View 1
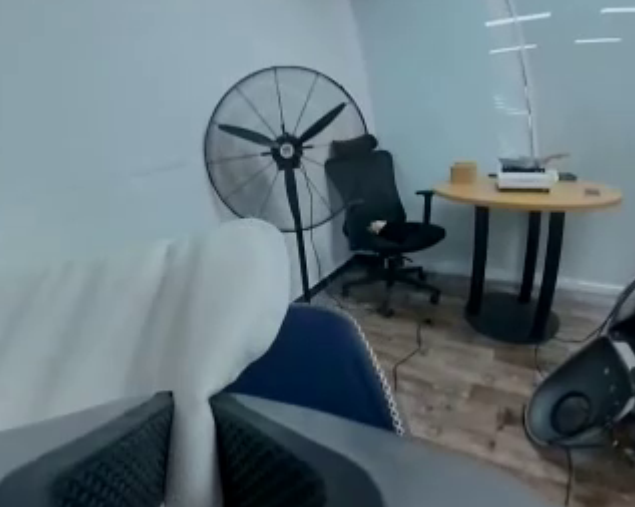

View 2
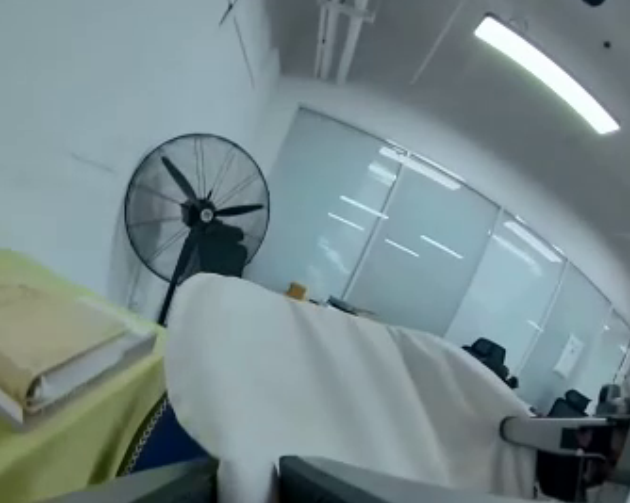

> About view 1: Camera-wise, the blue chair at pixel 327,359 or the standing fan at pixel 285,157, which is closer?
the blue chair
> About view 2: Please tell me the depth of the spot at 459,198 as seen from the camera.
117.1 inches
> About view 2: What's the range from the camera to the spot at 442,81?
117.4 inches
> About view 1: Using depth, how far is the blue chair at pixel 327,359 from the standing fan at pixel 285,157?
47.2 inches
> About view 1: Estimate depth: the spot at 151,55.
42.9 inches
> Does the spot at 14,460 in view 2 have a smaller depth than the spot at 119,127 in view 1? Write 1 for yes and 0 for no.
1
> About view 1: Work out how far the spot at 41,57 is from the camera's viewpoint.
26.6 inches
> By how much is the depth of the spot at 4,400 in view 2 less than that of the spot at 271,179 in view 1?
57.0 inches
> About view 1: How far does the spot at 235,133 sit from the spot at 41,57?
36.6 inches
